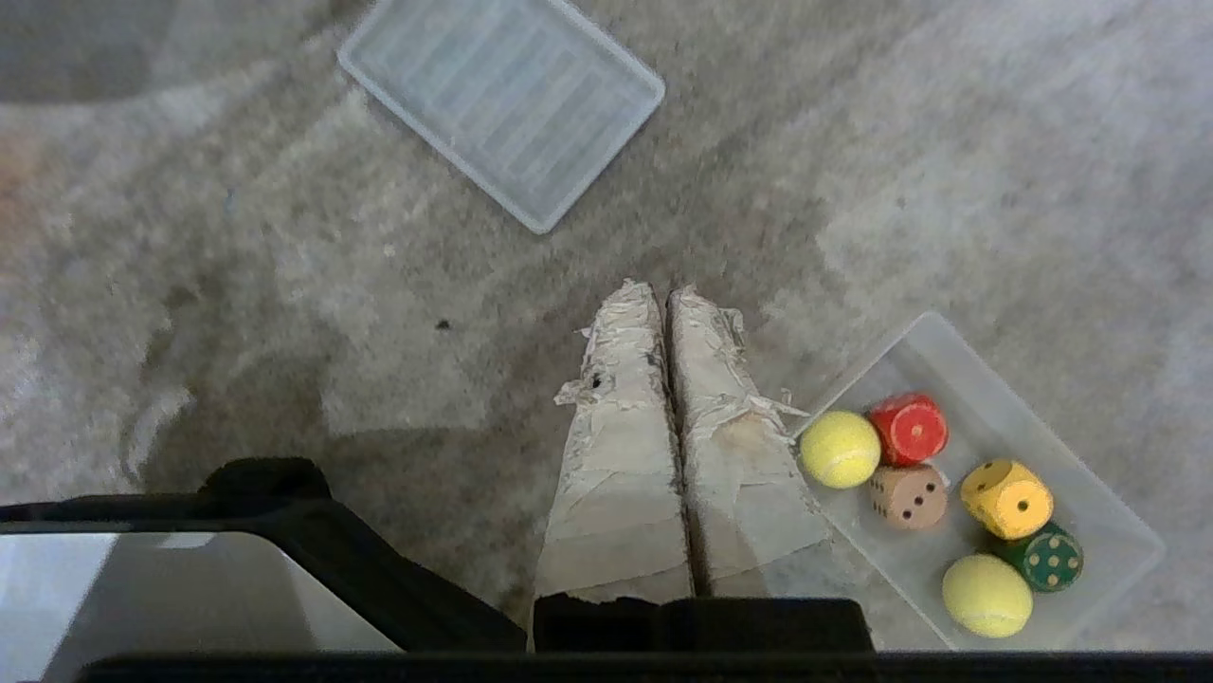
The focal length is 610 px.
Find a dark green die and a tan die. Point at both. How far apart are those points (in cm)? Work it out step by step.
Dark green die: pixel (1050, 557), depth: about 48.9 cm
Tan die: pixel (908, 497), depth: about 49.8 cm
Gap in the image plane: about 12.3 cm
Depth gap = 49.8 - 48.9 = 0.9 cm
Straight-line distance = sqrt(gap in the image plane^2 + depth gap^2) = sqrt(12.3^2 + 0.9^2) = 12.3 cm
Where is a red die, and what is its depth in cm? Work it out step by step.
Position in the image: (911, 429)
Edges: (897, 396), (922, 461)
Span in pixels = sqrt((922 - 897)^2 + (461 - 396)^2) = 70 px
Actual span: about 5.6 cm
Depth = focal length * actual span / span in pixels = 610 * 5.6 / 70 = 48.8 cm
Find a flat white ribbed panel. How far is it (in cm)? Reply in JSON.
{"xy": [502, 95], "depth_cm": 57.7}
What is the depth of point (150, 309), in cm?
59.7
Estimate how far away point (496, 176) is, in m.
0.576
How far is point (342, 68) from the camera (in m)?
0.590
